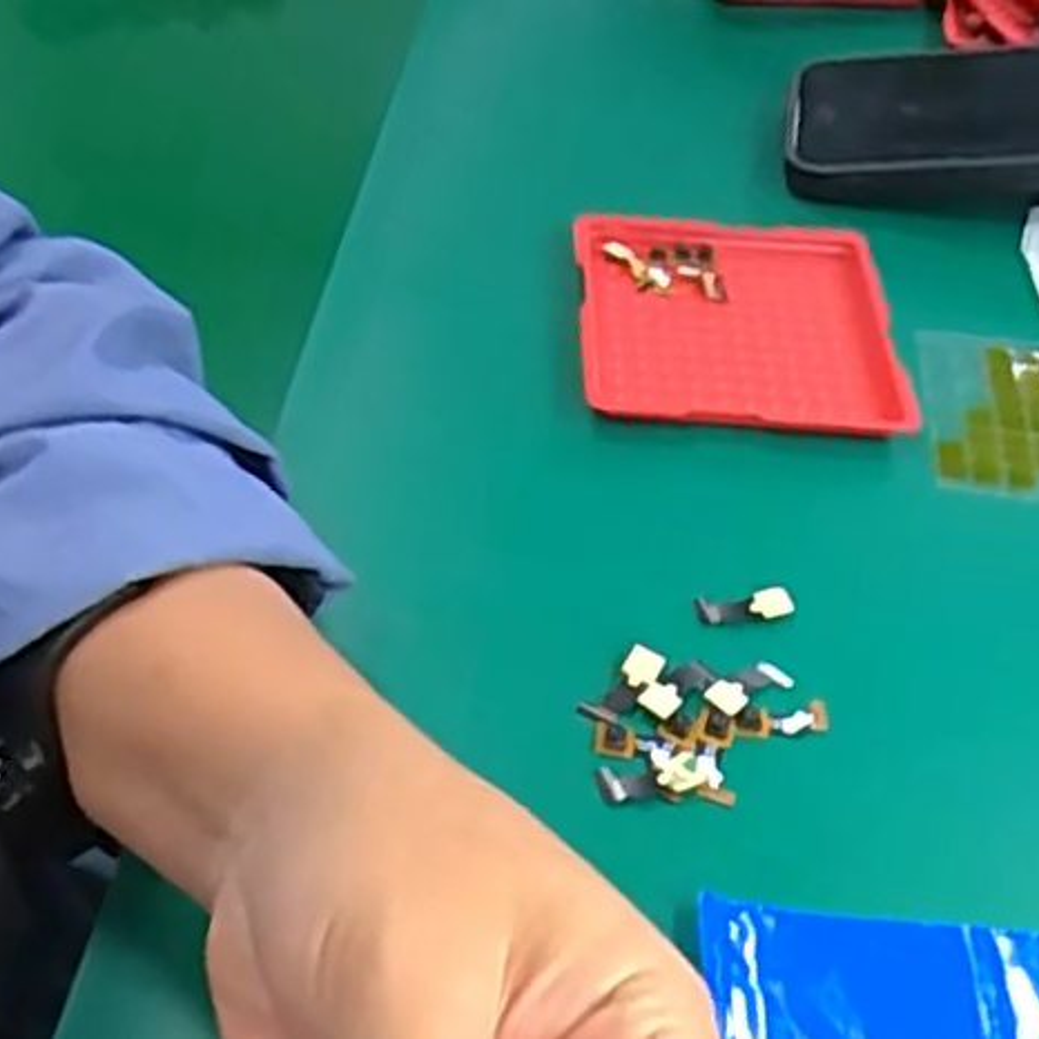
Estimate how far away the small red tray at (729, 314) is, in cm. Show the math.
Edge pixels: (577, 318), (893, 340)
Real span ≈ 10.1 cm
Apparent span = √((893 − 577)² + (340 − 318)²) = 317 px
Focal length ≈ 1350 px
Distance = focal length × real span ÷ apparent span = 1350 × 10.1 ÷ 317 = 43.0 cm
